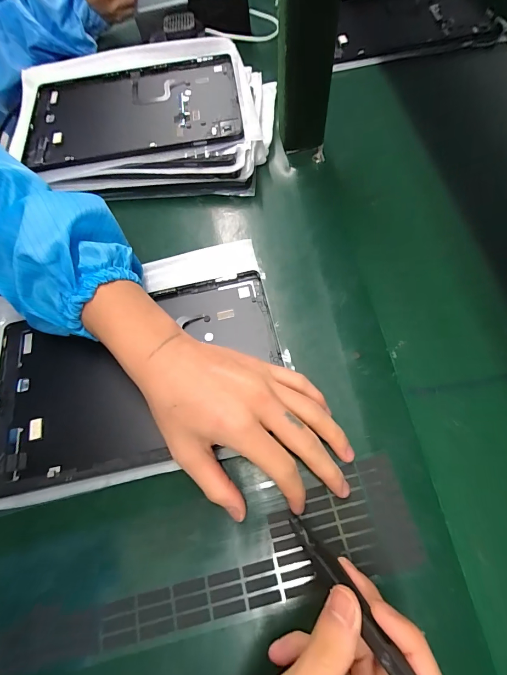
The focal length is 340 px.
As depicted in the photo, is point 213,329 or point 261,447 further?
point 213,329

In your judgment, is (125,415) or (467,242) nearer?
(125,415)

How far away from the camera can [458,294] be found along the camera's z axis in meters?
0.311

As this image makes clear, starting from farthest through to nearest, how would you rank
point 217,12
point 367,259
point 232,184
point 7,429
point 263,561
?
point 217,12 > point 232,184 > point 367,259 > point 7,429 > point 263,561

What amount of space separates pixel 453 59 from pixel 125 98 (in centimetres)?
44.6

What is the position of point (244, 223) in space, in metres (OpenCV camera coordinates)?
(-0.009, -0.121, 0.359)

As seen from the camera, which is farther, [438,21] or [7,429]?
[438,21]

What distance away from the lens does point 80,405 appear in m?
0.297

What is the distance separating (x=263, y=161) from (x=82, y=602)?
0.435 meters

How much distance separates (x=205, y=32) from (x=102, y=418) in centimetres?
51.4

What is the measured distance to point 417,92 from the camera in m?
0.476

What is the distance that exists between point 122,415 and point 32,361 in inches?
3.93

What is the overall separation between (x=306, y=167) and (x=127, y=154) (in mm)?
197

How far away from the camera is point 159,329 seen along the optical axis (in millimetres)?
258

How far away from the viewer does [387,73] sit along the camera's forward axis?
0.477 metres

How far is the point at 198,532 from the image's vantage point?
0.244m

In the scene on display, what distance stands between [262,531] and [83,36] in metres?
0.696

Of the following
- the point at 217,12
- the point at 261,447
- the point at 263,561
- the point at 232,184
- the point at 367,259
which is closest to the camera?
the point at 261,447

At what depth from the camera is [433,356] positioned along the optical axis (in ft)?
0.956

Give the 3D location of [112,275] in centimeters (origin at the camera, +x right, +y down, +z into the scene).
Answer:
(-11.3, -5.0, 27.3)

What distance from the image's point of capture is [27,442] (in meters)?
0.270

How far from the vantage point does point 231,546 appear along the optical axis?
239mm

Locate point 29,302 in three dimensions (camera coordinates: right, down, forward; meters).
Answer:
(-0.175, -0.028, 0.266)
